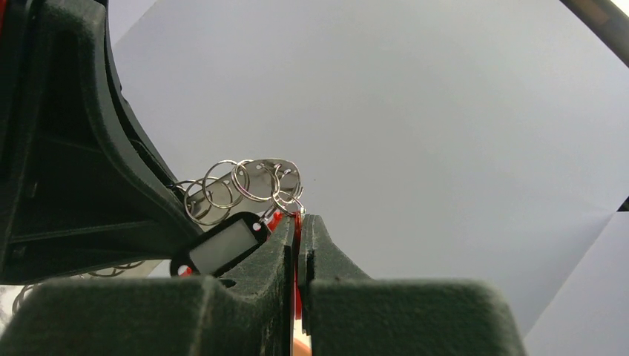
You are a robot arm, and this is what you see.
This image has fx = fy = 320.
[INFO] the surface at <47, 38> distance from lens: 0.071 m
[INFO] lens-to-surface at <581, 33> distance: 0.762 m
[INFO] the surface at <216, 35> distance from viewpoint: 0.739 m
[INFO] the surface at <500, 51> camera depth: 0.754 m
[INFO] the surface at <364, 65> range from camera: 0.744 m
